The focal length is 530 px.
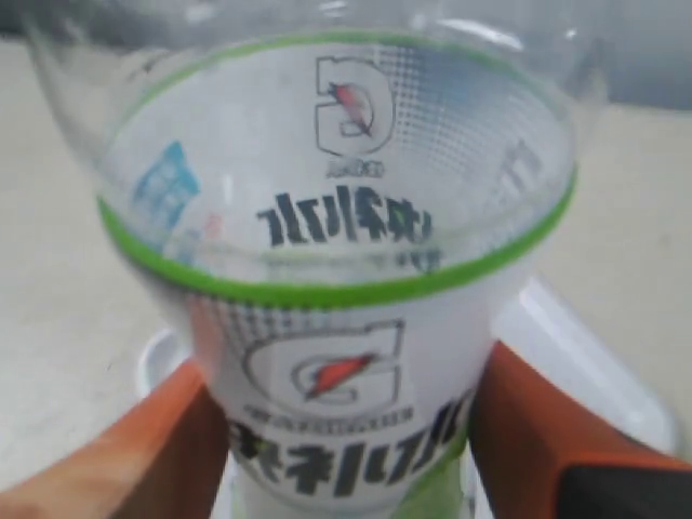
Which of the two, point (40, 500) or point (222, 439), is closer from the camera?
point (40, 500)

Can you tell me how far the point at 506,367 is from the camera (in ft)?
0.33

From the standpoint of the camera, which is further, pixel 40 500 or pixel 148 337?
pixel 148 337

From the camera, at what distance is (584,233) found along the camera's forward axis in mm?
402

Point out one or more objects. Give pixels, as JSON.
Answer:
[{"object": "white-and-green label", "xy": [336, 378]}]

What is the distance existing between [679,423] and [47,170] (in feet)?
1.69

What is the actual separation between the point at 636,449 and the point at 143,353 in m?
0.33

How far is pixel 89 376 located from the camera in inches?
13.37

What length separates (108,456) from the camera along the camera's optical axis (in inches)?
2.97

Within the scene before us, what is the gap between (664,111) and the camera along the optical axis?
50.0 cm

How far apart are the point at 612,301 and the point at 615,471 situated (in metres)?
0.33

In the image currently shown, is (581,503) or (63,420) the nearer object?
(581,503)

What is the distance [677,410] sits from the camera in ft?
1.00

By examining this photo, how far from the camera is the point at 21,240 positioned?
16.64 inches

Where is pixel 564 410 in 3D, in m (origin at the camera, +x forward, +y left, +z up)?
(0.085, -0.035, -0.027)

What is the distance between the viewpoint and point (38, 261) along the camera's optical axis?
0.41 m

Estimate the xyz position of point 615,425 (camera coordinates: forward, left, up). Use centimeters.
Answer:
(29.8, -15.0, -10.4)

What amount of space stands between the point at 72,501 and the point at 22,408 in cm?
31.9
